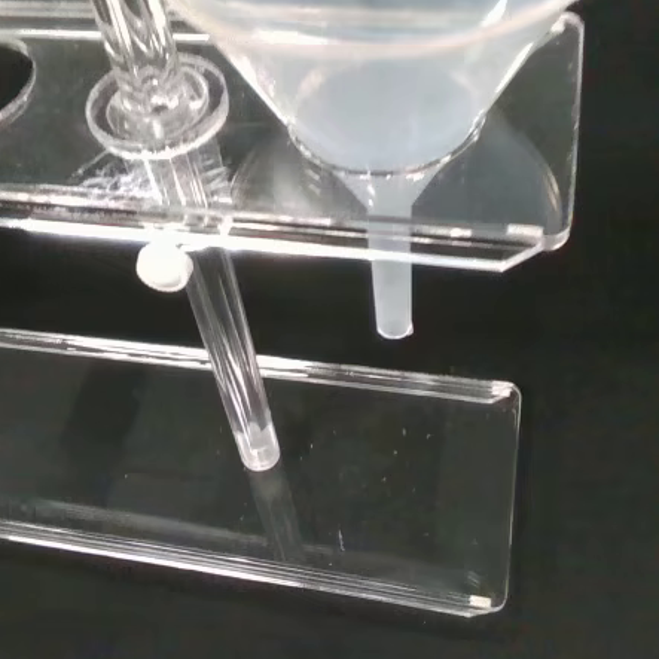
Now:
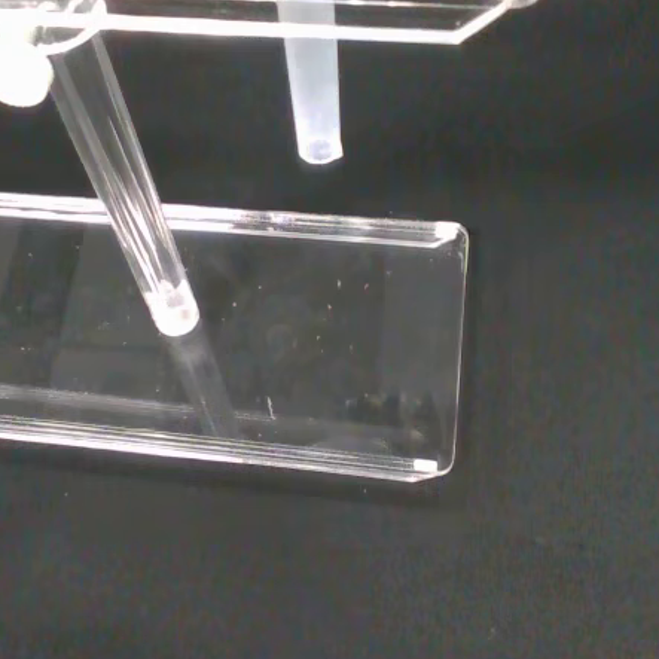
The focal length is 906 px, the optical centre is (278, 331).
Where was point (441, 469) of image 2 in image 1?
[494, 606]
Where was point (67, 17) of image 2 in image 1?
[216, 240]
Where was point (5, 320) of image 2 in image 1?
[111, 450]
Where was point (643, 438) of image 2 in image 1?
out of view
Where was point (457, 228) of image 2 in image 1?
[511, 387]
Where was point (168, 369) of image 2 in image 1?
[250, 501]
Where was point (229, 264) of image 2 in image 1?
[307, 409]
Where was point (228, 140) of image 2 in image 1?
[309, 300]
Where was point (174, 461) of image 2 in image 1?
[253, 585]
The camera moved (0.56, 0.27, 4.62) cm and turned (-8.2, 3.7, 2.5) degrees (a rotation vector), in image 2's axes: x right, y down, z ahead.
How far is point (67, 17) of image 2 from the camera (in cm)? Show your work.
Match in image 1: (216, 240)
Lens distortion: small
Without the rotation = (216, 240) rotated by (8.2, -3.7, -2.5) degrees = (148, 109)
Disparity in y = 109 − 17 = 92 px
Pixels from centre = 109 − 331 = -222 px
Depth = (focal length × move down − pixels from centre × move ahead) / disparity = (906 × 0.27 − (-222) × 4.62) / 92 = (244.62 − (-1025.64)) / 92 = 1270.26 / 92 = 13.8 cm
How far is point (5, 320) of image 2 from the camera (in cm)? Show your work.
Match in image 1: (111, 450)
Lens distortion: small
Without the rotation = (111, 450) rotated by (8.2, -3.7, -2.5) degrees = (54, 329)
Disparity in x = 54 − 5 = 49 px
Pixels from centre = 54 − 278 = -224 px
Depth = (focal length × move right − pixels from centre × move ahead) / disparity = (906 × 0.56 − (-224) × 4.62) / 49 = (507.36 − (-1034.88)) / 49 = 1542.24 / 49 = 31.5 cm
